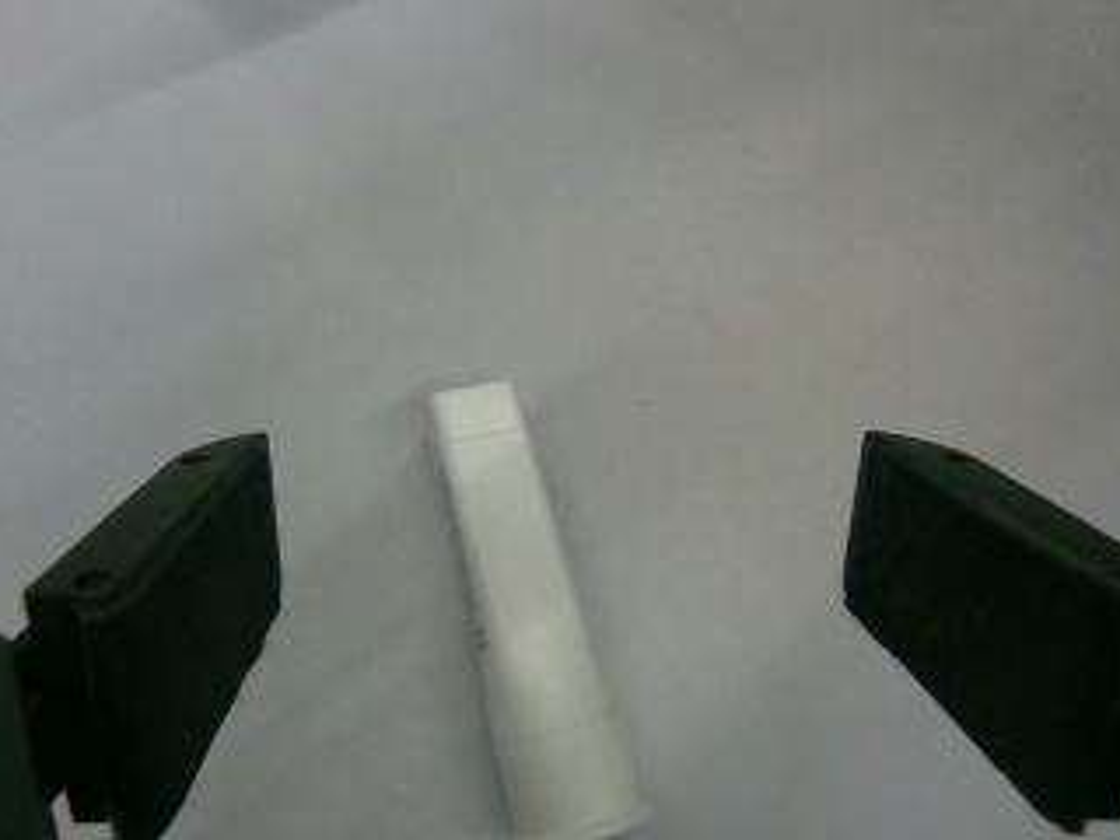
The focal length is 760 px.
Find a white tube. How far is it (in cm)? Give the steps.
Pixel: (572, 796)
Edge pixels: (477, 630), (577, 597)
Apparent span = √((577 - 477)² + (630 - 597)²) = 105 px
Real span ≈ 2.0 cm
Depth = focal length · real span / apparent span = 760 · 2.0 / 105 = 14.5 cm
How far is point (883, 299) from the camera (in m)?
0.213
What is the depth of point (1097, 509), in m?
0.197
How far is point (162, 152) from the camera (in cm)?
19.6
